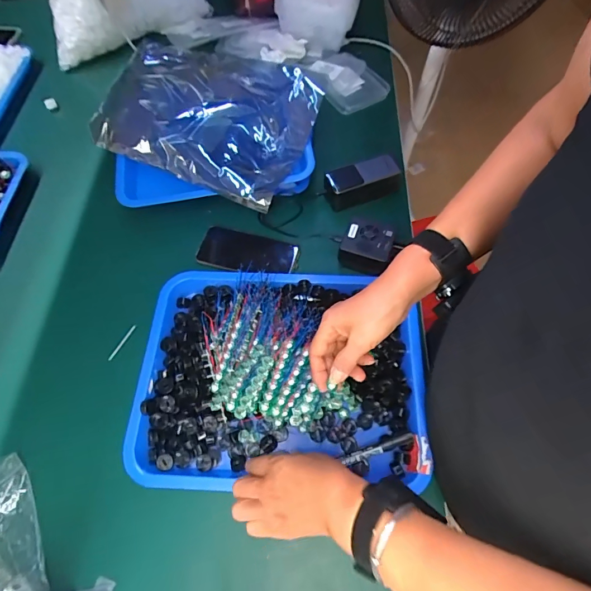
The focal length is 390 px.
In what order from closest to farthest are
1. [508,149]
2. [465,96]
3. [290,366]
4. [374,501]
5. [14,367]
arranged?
[374,501] → [508,149] → [290,366] → [14,367] → [465,96]

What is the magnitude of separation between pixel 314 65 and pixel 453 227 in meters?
0.630

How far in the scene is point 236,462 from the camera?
0.491m

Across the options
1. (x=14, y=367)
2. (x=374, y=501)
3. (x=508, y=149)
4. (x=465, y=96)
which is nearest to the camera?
(x=374, y=501)

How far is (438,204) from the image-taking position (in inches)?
68.20

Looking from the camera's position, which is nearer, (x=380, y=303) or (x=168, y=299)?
(x=380, y=303)

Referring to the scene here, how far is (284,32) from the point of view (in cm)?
81.1

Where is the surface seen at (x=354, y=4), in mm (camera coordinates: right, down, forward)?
(126, -615, 816)

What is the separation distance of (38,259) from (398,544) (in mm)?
817

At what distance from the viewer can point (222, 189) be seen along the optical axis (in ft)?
2.050

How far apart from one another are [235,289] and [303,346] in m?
0.152

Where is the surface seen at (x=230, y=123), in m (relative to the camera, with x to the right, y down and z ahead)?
(-0.109, -0.291, 0.654)

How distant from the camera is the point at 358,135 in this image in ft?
2.748

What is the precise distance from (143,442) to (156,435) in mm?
17

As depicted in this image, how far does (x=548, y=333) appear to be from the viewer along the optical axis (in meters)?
0.226

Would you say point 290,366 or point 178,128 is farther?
point 178,128

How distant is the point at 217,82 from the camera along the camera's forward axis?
65.1cm

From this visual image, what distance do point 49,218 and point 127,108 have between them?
0.306m

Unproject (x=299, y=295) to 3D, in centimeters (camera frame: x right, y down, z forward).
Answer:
(0.6, 0.0, 59.1)

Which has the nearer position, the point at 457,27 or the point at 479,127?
the point at 457,27

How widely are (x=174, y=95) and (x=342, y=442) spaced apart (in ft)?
2.109

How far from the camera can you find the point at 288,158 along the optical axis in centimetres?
65.6

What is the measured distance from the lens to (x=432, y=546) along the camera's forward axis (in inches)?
11.00
